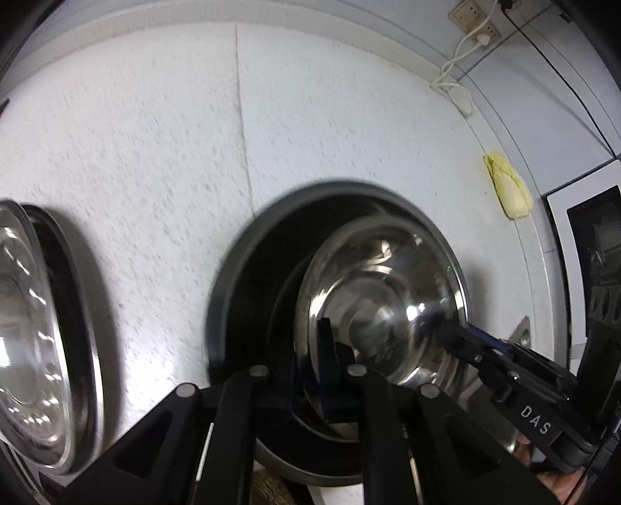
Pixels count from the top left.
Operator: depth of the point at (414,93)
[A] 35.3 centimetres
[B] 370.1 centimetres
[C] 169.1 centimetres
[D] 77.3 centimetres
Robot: A
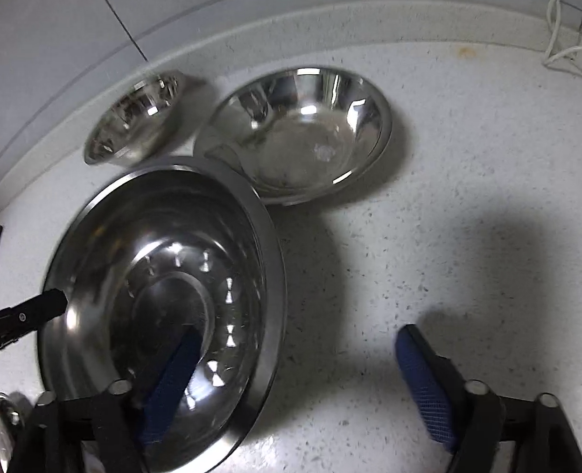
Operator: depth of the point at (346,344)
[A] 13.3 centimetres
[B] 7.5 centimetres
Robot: A
